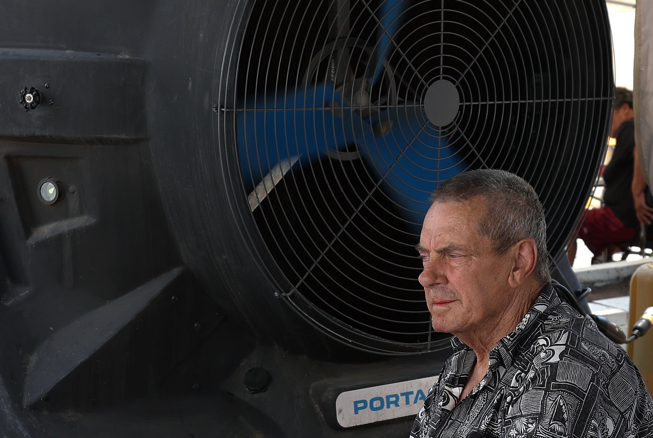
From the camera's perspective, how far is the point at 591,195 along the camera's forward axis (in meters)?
3.77

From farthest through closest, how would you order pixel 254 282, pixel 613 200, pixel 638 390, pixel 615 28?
1. pixel 615 28
2. pixel 613 200
3. pixel 254 282
4. pixel 638 390

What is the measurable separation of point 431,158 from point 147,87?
788mm

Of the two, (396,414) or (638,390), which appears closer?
(638,390)

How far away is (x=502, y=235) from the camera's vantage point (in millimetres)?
2249

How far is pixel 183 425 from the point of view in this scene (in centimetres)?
324

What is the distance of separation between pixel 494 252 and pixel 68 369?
1360 millimetres

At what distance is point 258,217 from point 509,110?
84 centimetres

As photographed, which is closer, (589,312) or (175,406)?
(175,406)

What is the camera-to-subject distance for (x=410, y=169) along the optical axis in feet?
10.6

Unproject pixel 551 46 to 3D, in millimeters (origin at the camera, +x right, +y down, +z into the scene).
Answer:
(652, -501, 3529)

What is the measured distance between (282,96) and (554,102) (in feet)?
3.00

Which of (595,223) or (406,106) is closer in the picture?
(406,106)

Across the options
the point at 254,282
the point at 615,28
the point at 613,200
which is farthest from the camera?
the point at 615,28

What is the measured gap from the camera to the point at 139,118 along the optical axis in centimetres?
305

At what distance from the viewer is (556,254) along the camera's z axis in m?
3.68

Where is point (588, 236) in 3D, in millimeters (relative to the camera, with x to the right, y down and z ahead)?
(1816, 129, 8387)

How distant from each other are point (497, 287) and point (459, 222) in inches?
5.7

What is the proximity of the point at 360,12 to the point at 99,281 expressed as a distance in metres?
0.99

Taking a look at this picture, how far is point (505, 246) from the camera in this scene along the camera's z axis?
2.26 metres

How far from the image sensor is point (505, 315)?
228 cm

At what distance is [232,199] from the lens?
2907 mm

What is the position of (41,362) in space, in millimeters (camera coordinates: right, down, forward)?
(-771, 388, 3147)
